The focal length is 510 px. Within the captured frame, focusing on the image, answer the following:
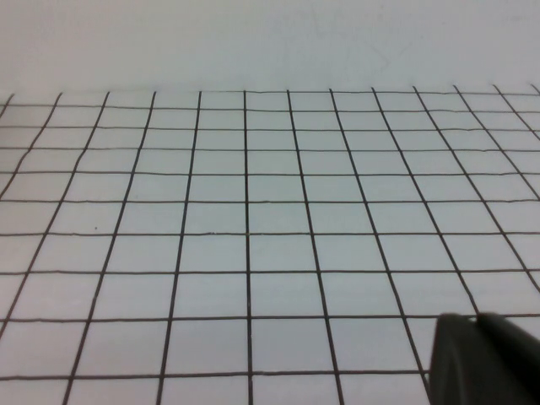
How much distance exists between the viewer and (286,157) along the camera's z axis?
19.47 inches

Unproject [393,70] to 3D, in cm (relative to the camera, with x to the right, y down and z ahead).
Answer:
(14.9, -17.0, 61.2)

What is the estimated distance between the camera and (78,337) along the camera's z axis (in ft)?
1.064

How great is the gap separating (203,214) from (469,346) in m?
0.331

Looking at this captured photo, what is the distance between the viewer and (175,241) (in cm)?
39.1

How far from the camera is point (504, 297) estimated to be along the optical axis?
374 millimetres

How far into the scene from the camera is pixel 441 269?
0.389 meters

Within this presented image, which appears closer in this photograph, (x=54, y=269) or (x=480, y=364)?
(x=480, y=364)

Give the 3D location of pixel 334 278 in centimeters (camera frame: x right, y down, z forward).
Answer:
(4.7, 4.6, 36.7)

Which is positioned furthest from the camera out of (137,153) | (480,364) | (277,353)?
(137,153)

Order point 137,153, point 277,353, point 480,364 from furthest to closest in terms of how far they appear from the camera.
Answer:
point 137,153
point 277,353
point 480,364

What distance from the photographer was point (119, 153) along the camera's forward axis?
1.585 ft

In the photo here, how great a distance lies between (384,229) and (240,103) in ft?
0.837

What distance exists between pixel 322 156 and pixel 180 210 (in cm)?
15.6

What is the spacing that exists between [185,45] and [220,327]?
357mm

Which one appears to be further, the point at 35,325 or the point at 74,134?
the point at 74,134

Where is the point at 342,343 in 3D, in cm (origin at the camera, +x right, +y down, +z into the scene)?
(4.8, 8.4, 33.0)

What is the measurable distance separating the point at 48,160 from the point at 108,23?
176mm

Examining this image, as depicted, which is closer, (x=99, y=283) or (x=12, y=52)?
(x=99, y=283)

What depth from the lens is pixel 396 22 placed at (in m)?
0.578

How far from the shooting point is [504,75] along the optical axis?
0.632 metres

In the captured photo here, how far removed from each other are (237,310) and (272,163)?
184mm

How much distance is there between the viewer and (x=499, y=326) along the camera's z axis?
106 millimetres
